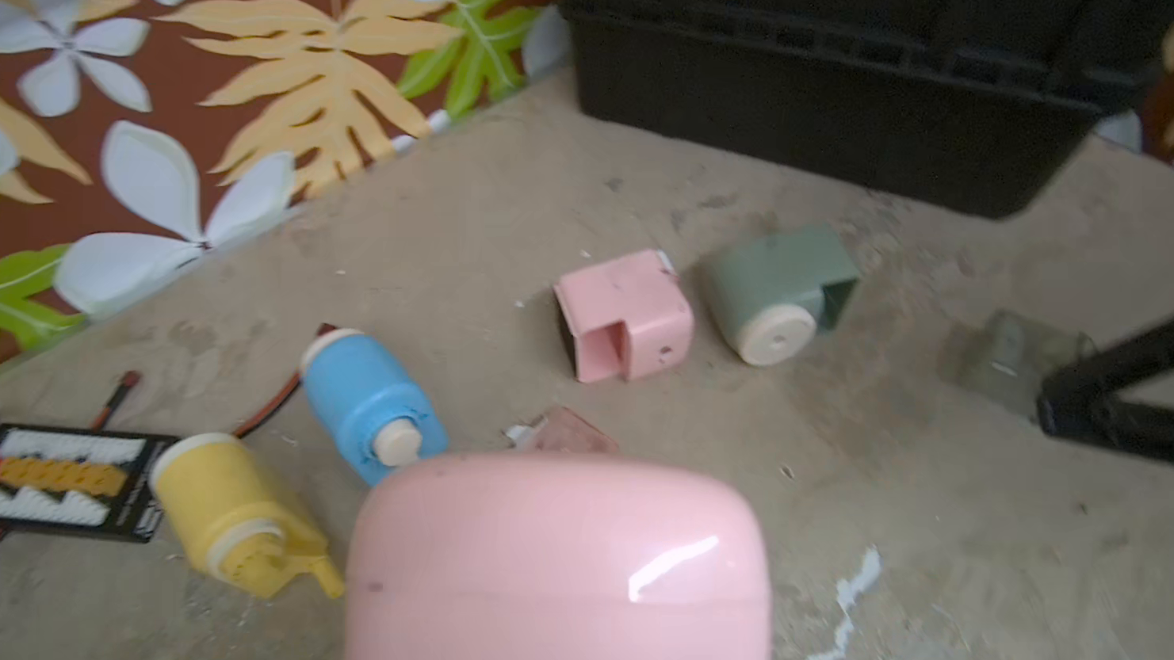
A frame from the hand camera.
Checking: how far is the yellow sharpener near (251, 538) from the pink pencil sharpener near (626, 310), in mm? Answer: 241 mm
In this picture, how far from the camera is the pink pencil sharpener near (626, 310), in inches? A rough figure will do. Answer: 13 in
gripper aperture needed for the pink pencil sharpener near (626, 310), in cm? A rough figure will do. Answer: 8 cm
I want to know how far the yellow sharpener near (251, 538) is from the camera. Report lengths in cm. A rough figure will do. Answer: 27 cm
